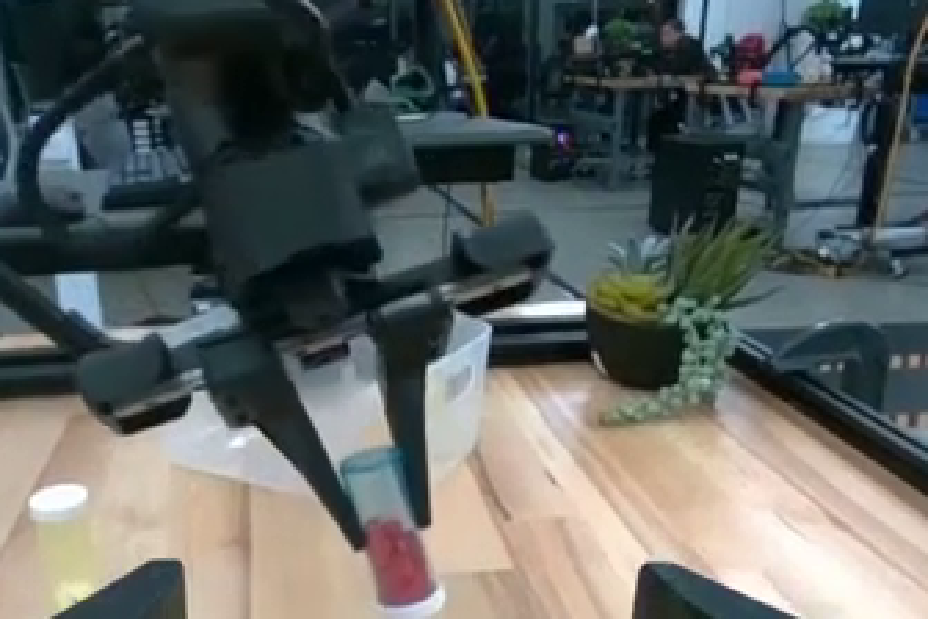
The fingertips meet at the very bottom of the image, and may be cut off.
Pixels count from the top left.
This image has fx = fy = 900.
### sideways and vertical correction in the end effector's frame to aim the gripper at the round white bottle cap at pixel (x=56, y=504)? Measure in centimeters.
Go 14.0 cm to the left and 11.6 cm down.

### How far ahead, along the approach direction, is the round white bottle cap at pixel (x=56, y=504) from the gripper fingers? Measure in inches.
Close to 11.2 in.

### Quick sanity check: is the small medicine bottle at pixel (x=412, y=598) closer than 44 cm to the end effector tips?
yep

